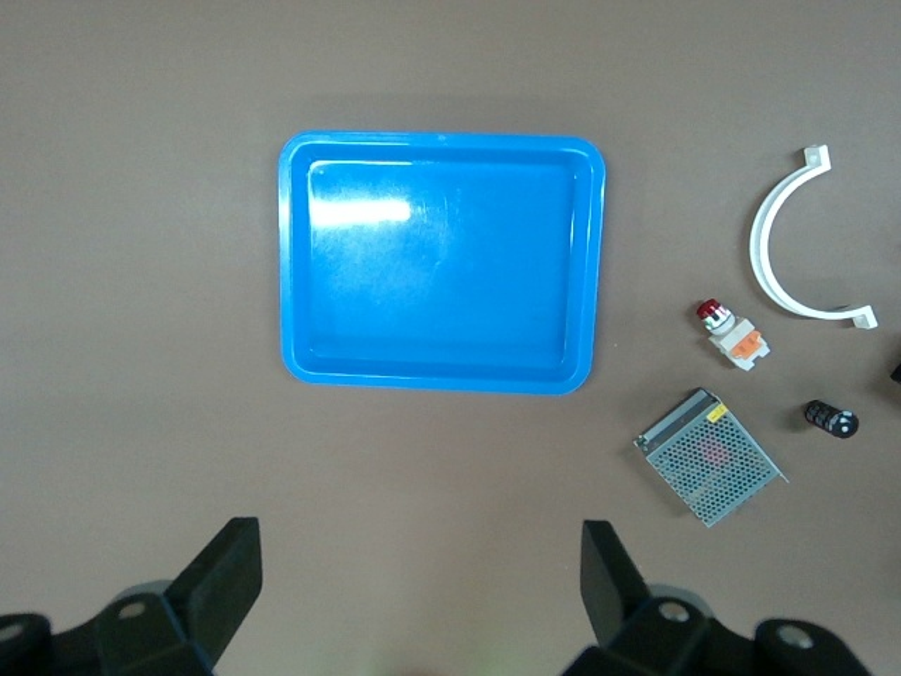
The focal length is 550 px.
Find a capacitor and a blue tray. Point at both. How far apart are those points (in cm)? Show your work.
Capacitor: pixel (829, 418), depth ≈ 56.0 cm
Blue tray: pixel (438, 142), depth ≈ 54.7 cm
Difference across the image ≈ 49.2 cm
Depth difference = 56.0 − 54.7 = 1.3 cm
Total distance = √(difference across the image² + depth difference²) = √(49.2² + 1.3²) = 49.2 cm
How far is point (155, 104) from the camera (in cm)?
57.7
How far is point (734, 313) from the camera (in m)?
0.590
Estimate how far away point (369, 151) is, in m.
0.563
